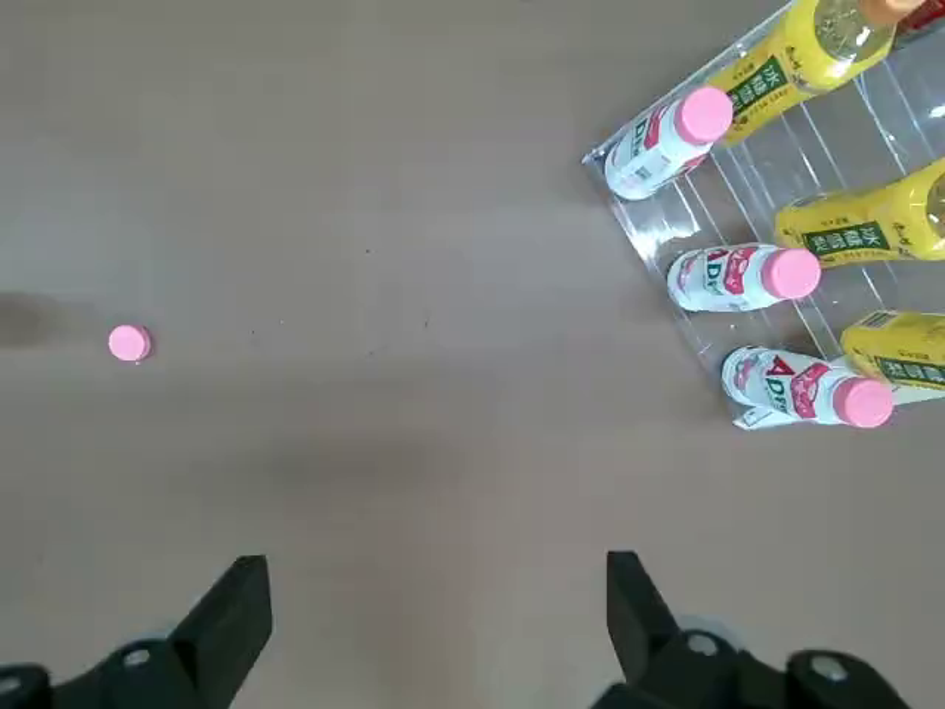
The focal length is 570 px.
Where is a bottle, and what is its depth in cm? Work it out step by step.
Position in the image: (668, 141)
Opposite edges: (650, 113), (687, 170)
Span in the image = sqrt((687 - 650)^2 + (170 - 113)^2) = 68 px
Actual span ≈ 5.7 cm
Distance = focal length * actual span / span in the image = 570 * 5.7 / 68 = 47.8 cm
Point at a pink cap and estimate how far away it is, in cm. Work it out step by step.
Position in the image: (703, 114)
Opposite edges: (685, 98), (723, 135)
Span in the image = sqrt((723 - 685)^2 + (135 - 98)^2) = 53 px
Actual span ≈ 4.0 cm
Distance = focal length * actual span / span in the image = 570 * 4.0 / 53 = 43.0 cm
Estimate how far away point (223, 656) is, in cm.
11.3
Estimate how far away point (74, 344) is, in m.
0.626
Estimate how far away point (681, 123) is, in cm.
42.7
